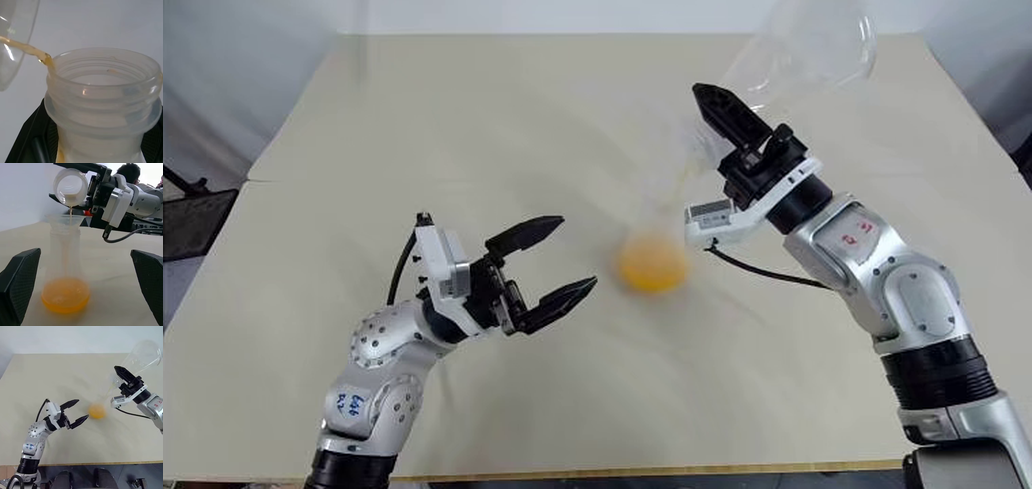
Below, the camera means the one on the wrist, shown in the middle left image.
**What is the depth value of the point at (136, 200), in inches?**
8.8 inches or so.

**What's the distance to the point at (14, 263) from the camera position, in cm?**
Depth: 6.8 centimetres.

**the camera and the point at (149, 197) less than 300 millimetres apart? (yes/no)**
yes

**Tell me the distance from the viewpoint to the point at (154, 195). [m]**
That's 0.245 metres.

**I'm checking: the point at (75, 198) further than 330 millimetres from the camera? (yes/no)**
no

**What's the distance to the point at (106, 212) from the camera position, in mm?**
Maybe 204 millimetres.

